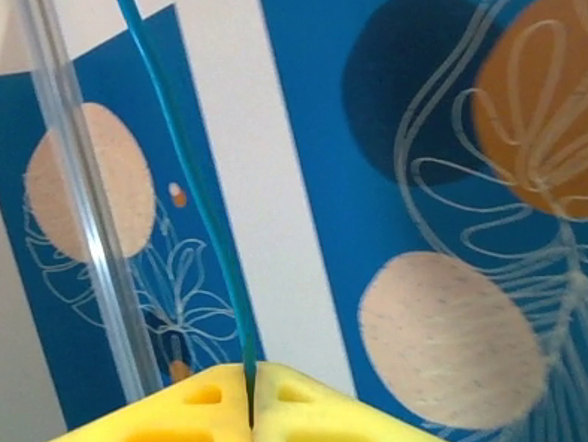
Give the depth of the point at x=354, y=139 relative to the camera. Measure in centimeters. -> 53.9cm
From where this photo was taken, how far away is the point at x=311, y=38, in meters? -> 0.538m
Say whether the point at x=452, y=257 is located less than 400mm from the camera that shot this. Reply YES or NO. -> NO
